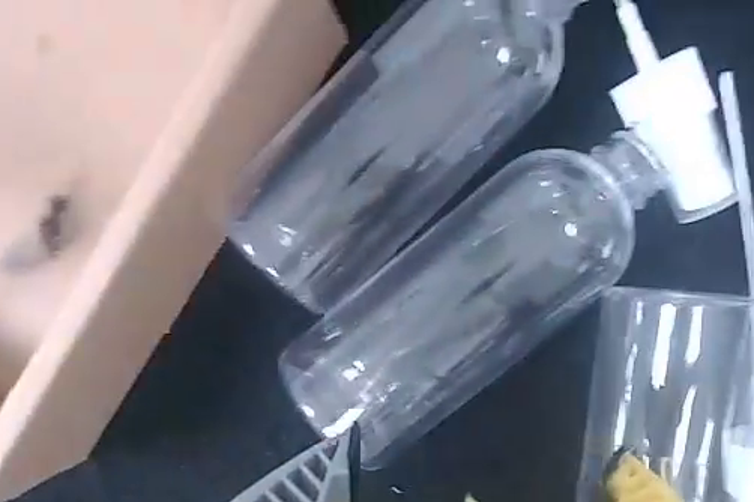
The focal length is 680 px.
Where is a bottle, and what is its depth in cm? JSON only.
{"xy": [532, 247], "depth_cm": 17.7}
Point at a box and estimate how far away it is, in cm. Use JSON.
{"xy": [125, 108], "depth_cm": 21.0}
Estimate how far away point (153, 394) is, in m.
0.219
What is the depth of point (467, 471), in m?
0.211
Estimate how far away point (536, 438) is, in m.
0.208
